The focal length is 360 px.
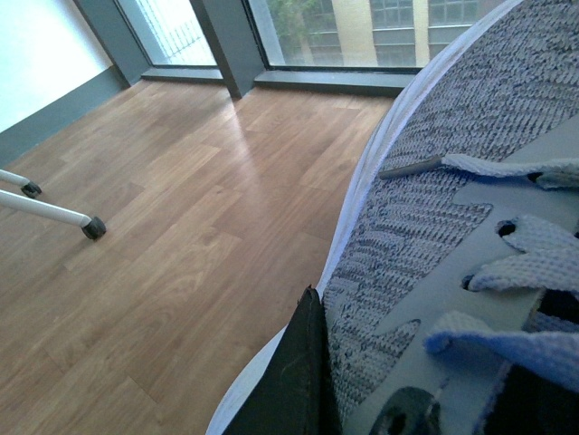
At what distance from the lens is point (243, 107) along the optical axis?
4.662ft

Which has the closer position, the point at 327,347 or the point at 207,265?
the point at 327,347

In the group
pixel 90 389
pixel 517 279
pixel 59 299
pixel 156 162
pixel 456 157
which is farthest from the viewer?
pixel 156 162

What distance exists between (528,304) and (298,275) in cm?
63.6

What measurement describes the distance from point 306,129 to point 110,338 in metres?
0.785

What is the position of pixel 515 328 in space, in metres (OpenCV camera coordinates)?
(0.038, 0.018, 0.060)

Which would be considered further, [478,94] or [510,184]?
[478,94]

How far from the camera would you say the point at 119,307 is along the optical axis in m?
0.781

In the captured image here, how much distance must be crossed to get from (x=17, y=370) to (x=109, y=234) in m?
0.390

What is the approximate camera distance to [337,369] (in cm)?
7.2

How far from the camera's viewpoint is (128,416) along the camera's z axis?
1.948 ft

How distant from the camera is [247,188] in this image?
97.0 cm

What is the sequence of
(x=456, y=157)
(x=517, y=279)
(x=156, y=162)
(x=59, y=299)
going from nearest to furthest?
(x=517, y=279)
(x=456, y=157)
(x=59, y=299)
(x=156, y=162)

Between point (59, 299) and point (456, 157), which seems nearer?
point (456, 157)

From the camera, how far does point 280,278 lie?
70.0 cm

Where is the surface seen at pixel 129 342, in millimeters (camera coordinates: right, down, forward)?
(-313, 235, 704)

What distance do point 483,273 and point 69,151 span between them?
188.1 centimetres

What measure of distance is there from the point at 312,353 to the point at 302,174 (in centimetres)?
88.6

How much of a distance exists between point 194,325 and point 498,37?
26.55 inches

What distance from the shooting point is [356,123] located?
1.069 meters

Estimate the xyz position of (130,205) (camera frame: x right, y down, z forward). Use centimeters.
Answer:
(-48.4, -5.2, 109.9)

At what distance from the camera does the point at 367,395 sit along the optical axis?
0.066 metres

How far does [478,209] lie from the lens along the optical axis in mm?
76
